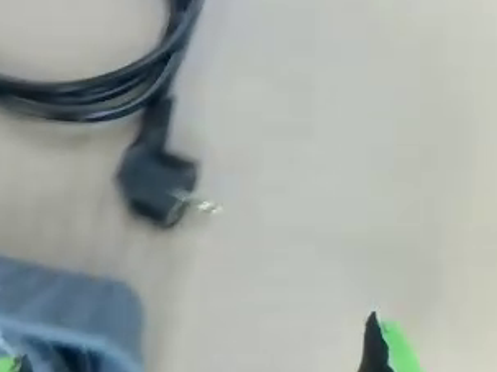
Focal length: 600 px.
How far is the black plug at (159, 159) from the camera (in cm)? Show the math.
Real size ≈ 3.7 cm
Edge pixels: (130, 146), (197, 177)
Apparent size = sqrt((197 - 130)^2 + (177 - 146)^2) = 74 px
Distance = focal length * real size / apparent size = 600 * 3.7 / 74 = 30.0 cm
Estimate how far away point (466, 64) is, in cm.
31.9
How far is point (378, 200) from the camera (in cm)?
32.5
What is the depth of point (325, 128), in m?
0.320
